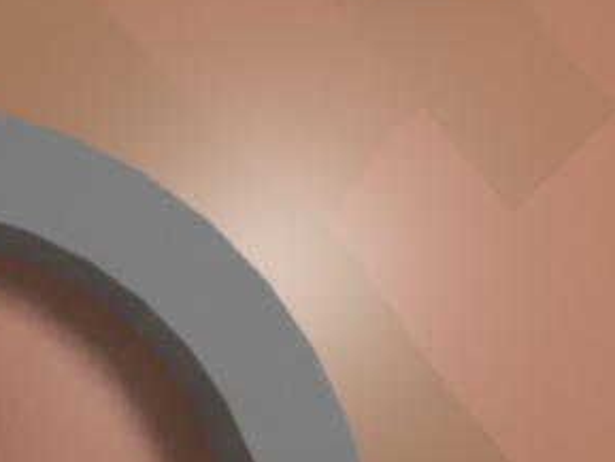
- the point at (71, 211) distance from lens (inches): 3.2
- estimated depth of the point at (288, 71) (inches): 4.6
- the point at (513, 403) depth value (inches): 4.6
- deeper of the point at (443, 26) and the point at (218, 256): point at (443, 26)
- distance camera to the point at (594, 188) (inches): 5.0
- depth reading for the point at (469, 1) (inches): 5.0
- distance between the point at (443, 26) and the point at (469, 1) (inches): 0.2
